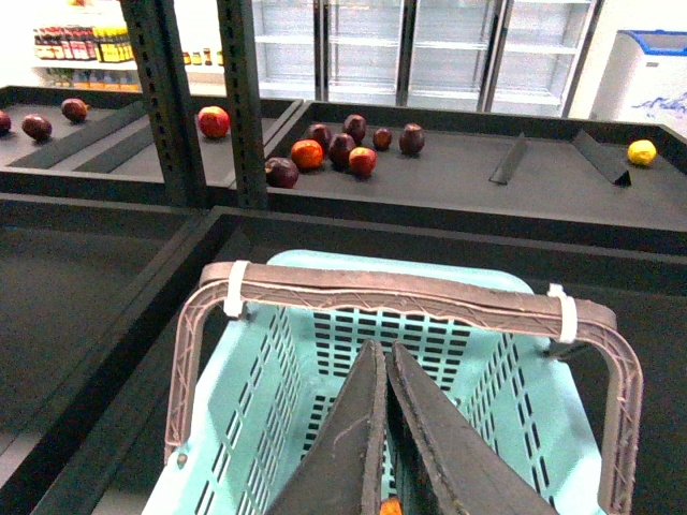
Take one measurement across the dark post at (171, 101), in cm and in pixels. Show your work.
True size ≈ 7.7 cm
Endpoints: (146, 106), (189, 98)
Size in pixels = √((189 − 146)² + (106 − 98)²) = 44 px
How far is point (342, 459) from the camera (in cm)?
6.2
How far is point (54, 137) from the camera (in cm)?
134.3
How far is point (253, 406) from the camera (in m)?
0.39
